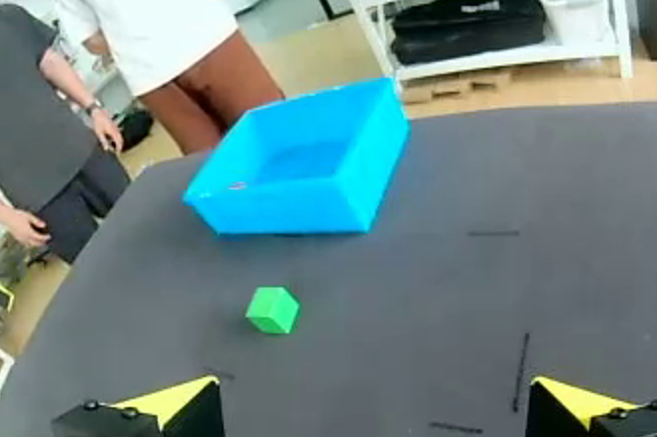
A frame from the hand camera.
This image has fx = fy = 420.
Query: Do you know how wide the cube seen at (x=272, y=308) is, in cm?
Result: about 4.3 cm
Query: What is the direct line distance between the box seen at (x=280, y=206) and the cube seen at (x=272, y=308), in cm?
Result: about 10.8 cm
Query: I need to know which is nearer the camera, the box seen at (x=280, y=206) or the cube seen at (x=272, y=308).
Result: the cube
